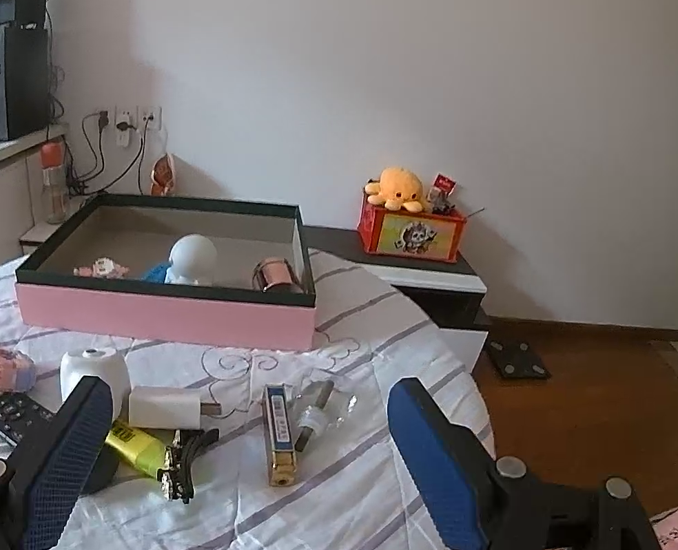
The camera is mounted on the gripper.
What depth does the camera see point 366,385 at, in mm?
It's 348 mm away.
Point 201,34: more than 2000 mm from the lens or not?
No.
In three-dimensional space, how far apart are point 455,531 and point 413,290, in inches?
Approximately 47.1 in.
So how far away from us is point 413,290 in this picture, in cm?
I'd estimate 125.3 cm.
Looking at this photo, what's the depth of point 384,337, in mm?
Its depth is about 413 mm.
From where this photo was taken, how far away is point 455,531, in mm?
Its depth is about 72 mm.
